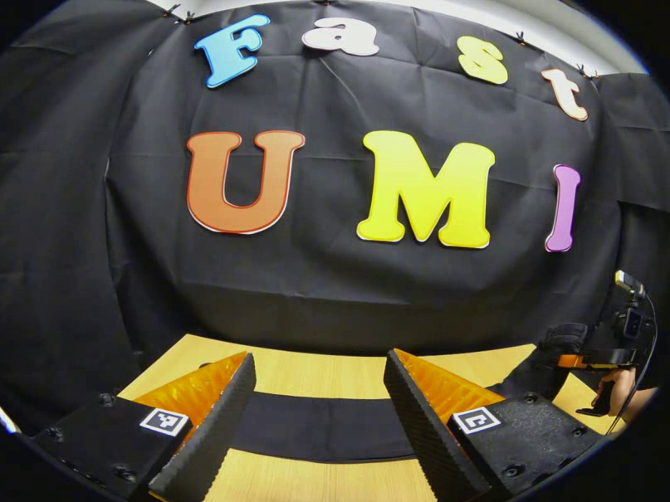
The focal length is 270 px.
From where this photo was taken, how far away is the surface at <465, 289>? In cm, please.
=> Approx. 66.3 centimetres
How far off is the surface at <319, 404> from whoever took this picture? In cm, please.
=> Approx. 45.8 centimetres
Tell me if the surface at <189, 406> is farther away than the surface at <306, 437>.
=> No
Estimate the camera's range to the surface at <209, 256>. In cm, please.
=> Approx. 62.6 centimetres
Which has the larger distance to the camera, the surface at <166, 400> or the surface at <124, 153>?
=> The surface at <124, 153>
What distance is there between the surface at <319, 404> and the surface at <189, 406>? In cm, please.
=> Approx. 47.8 centimetres
